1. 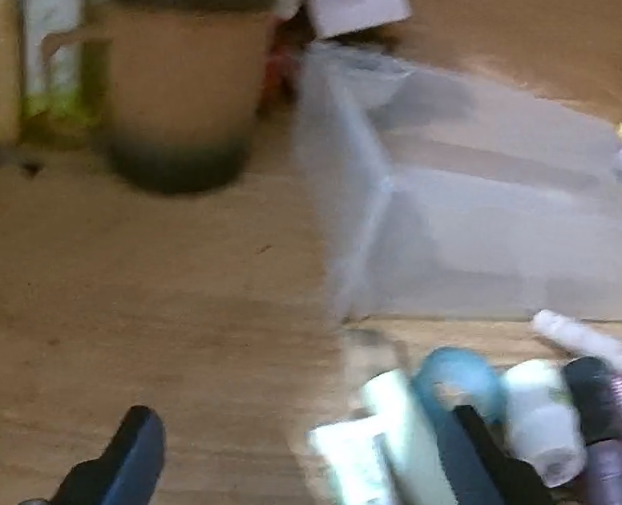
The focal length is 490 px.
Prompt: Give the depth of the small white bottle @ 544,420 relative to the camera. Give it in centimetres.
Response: 16.0

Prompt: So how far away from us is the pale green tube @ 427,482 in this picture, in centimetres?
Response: 14.4

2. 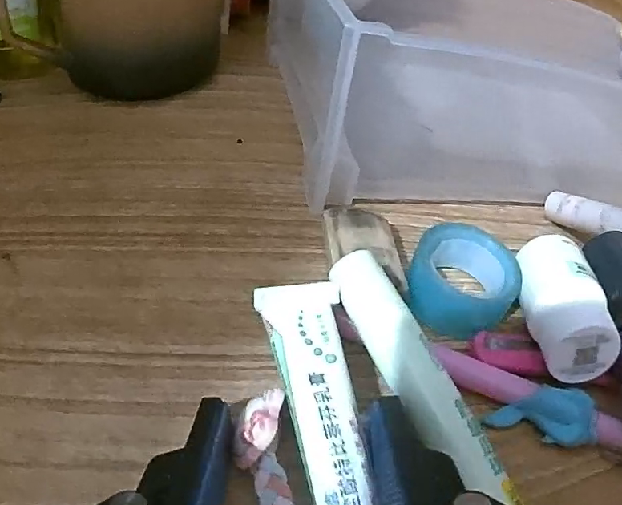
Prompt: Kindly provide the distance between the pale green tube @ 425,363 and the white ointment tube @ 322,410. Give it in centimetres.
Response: 3.0

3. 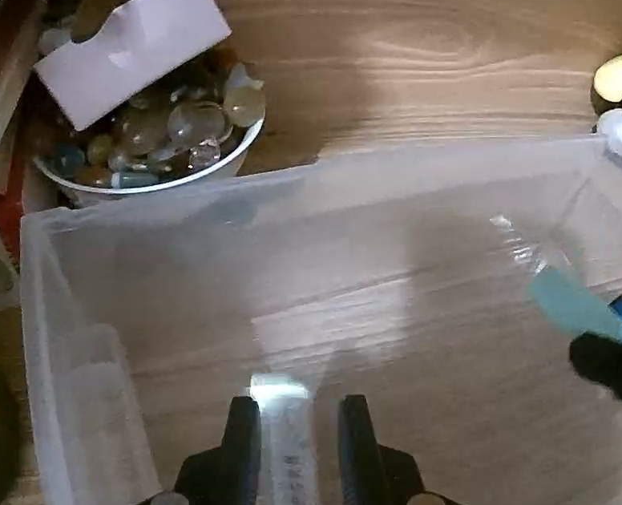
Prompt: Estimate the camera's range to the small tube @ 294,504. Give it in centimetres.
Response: 13.8

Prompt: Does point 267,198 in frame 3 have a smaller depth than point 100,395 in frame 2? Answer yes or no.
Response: No.

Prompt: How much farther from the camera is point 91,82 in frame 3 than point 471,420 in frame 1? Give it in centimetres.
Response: 7.0

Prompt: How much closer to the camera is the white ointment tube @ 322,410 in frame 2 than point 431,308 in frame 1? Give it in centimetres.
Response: 11.1

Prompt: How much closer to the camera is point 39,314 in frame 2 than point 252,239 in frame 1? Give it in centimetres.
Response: 11.1

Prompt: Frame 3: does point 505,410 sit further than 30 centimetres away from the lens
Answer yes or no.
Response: No.

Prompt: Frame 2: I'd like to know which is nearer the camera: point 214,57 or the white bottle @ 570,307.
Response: white bottle @ 570,307

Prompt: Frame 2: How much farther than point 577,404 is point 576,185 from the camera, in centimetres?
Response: 8.6

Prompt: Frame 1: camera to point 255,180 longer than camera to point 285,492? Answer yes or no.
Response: Yes.

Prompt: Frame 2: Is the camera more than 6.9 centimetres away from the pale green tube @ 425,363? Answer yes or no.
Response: Yes.

